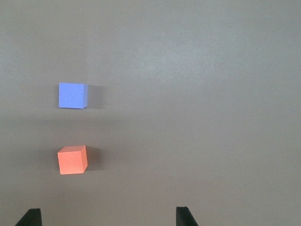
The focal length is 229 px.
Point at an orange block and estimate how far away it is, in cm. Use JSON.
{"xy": [72, 159], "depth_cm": 59.2}
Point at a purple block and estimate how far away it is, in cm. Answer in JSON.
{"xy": [73, 95], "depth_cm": 55.5}
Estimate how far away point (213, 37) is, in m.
0.57
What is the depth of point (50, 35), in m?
0.59
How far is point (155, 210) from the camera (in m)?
0.68
